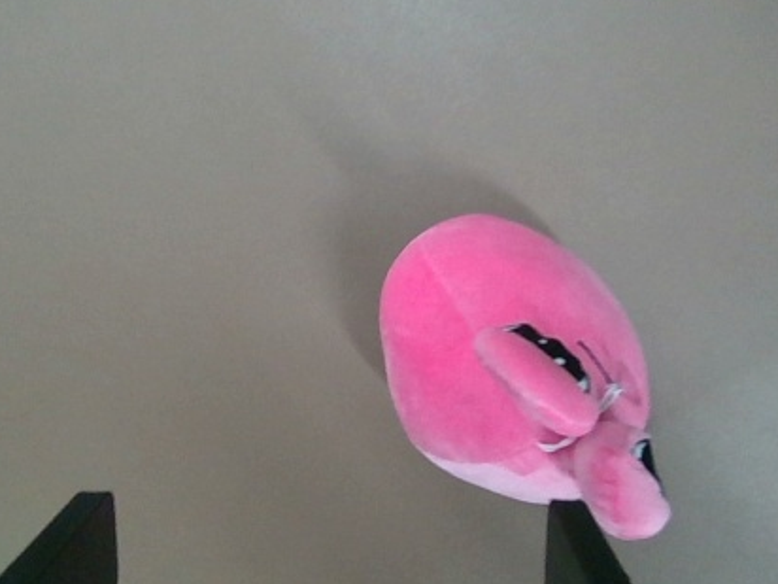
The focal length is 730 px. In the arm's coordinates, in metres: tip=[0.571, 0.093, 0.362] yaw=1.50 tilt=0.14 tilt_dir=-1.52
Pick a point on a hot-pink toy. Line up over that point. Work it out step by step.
Hot-pink toy: pixel (516, 371)
Going straight down, the gripper lands at: (419, 335)
Error right in the image ≈ 0.049 m
Error up in the image ≈ -0.004 m
Image right, in the arm's axes = (cos(yaw), sin(yaw)) = (cos(1.50), sin(1.50)) = (0.071, 0.997)
Image up, in the arm's axes = (-sin(yaw), cos(yaw)) = (-0.997, 0.071)
Move = error right * image right + error up * image up = 0.049 * (0.071, 0.997) + (-0.004) * (-0.997, 0.071) = (0.007, 0.049) m
New position = tip + move = (0.571, 0.093) + (0.007, 0.049) = (0.578, 0.142) m
Length of the move = sqrt(0.007^2 + 0.049^2) = 0.049 m
Lined up before the move (within 0.02 m)? 0.049 >= 0.02, so no
